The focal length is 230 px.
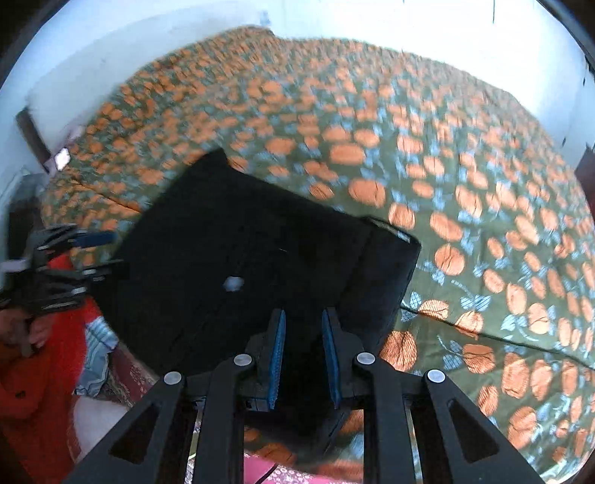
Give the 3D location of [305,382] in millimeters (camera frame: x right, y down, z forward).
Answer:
(6, 104, 149)

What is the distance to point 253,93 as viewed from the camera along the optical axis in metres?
0.561

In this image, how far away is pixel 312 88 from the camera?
1.743 ft

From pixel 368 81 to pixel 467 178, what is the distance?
0.478 m

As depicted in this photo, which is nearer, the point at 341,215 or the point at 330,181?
the point at 341,215

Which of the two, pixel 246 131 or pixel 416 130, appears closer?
pixel 416 130

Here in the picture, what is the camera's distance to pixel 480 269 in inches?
7.79

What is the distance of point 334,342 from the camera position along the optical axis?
0.088 metres

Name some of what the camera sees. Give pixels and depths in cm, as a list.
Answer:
- patterned rug (122, 377): 16.7 cm

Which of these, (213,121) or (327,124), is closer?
(327,124)

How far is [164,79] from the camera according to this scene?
675 mm

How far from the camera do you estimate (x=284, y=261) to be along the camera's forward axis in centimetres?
21.6

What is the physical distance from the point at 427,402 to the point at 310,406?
0.113 metres

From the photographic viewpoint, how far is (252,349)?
8.6 centimetres

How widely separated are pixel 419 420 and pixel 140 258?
306 mm

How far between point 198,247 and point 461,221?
318mm

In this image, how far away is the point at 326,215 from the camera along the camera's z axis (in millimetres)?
241

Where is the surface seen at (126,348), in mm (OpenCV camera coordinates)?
(-184, 110, 179)
